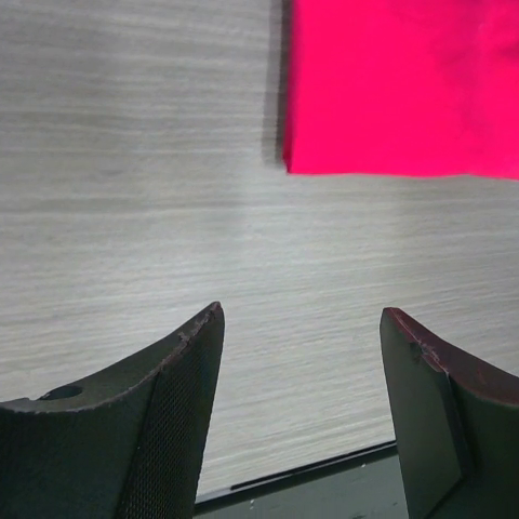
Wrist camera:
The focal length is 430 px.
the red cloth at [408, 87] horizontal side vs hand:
right
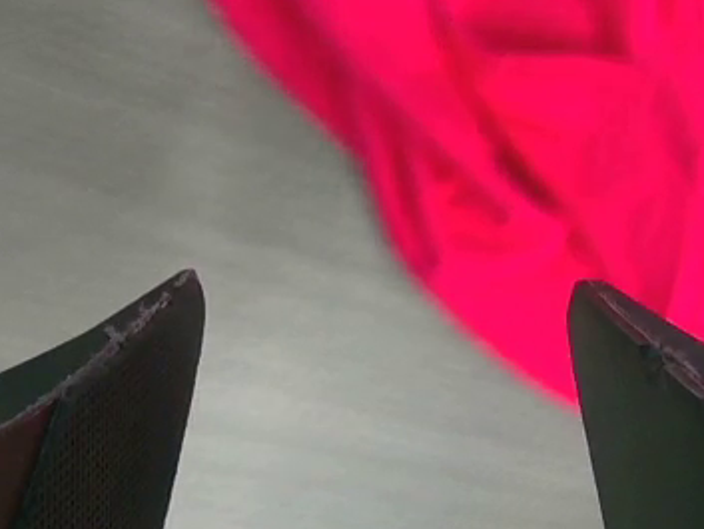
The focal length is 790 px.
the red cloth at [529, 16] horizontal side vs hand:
right
